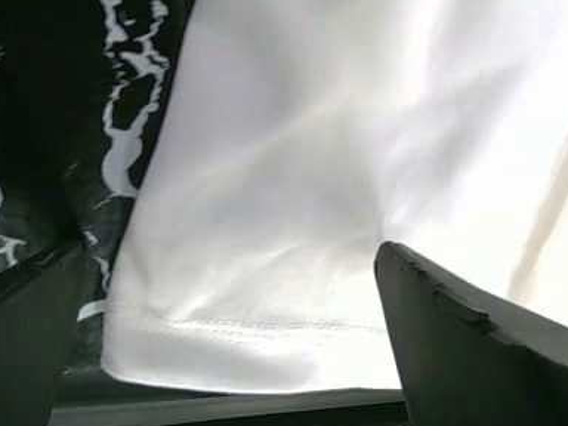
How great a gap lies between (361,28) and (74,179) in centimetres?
7.6

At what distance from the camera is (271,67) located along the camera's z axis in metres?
0.13

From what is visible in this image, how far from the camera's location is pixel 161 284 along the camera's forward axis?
154mm

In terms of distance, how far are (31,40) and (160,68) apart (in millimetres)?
28

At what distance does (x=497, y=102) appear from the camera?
146mm

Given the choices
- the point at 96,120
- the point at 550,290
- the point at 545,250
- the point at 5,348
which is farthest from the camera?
the point at 550,290

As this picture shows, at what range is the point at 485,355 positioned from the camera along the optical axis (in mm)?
92

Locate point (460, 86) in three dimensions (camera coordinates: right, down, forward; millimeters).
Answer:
(42, -31, 141)

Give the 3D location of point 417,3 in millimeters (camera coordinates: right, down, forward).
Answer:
(29, -46, 128)

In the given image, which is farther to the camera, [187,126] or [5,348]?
[187,126]

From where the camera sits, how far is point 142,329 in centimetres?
15.4

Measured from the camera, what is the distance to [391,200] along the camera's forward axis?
0.16 m

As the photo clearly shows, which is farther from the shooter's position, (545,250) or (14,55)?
(545,250)

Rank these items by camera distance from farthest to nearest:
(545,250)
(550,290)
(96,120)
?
(550,290), (545,250), (96,120)

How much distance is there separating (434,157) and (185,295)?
7.5 cm

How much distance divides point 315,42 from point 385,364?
105 millimetres

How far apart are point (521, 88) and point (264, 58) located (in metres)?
0.07

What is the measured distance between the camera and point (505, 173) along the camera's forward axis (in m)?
0.16

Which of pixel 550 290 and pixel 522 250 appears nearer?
pixel 522 250

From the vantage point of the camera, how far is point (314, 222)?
156 millimetres

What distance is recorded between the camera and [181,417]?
20.2cm

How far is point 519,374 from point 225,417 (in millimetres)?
148

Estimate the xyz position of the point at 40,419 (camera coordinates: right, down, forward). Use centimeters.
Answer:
(-5.3, 4.5, 12.4)
